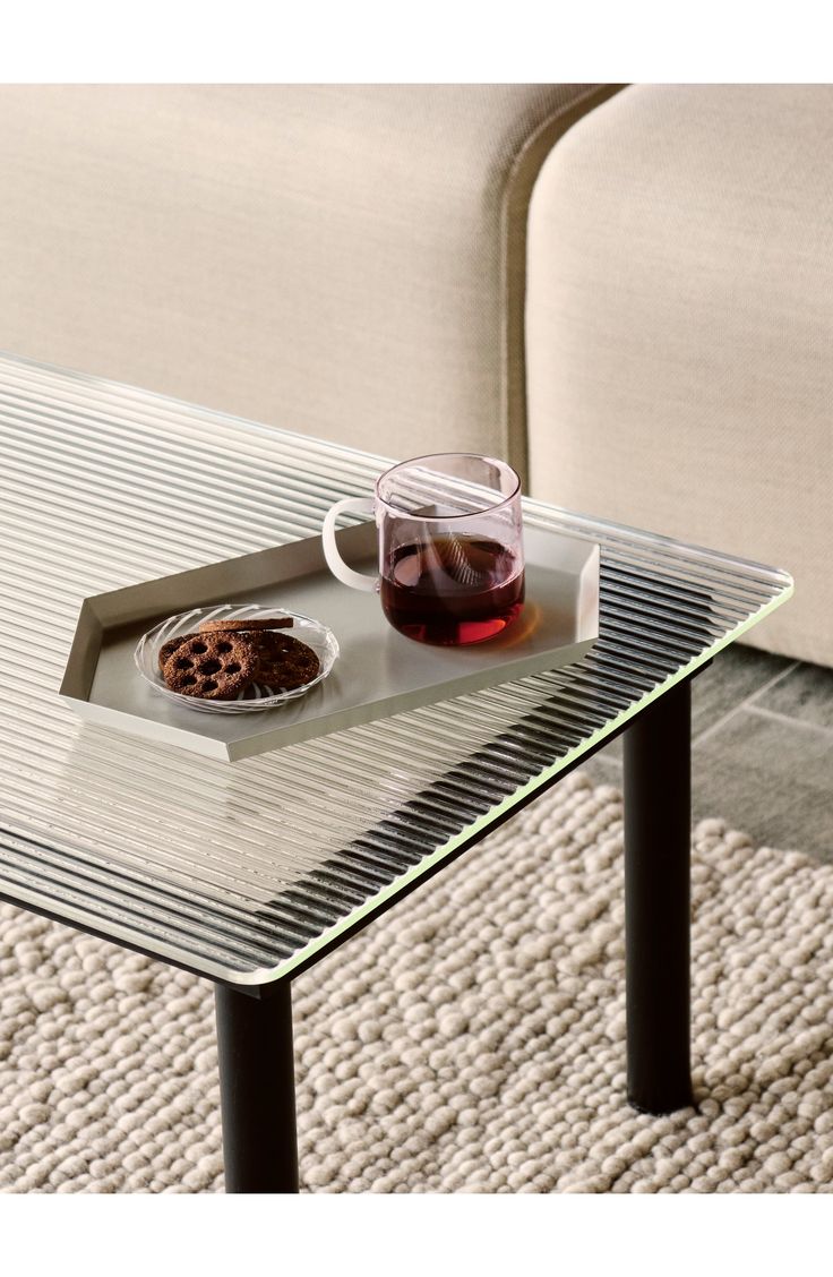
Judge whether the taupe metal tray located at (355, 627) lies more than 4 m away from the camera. No
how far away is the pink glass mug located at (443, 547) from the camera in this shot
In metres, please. 1.579
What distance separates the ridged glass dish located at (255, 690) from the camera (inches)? 61.4
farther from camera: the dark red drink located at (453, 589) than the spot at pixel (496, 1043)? No
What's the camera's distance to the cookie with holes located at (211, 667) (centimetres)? 156.4
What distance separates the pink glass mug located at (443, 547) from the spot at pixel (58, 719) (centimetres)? 24.3
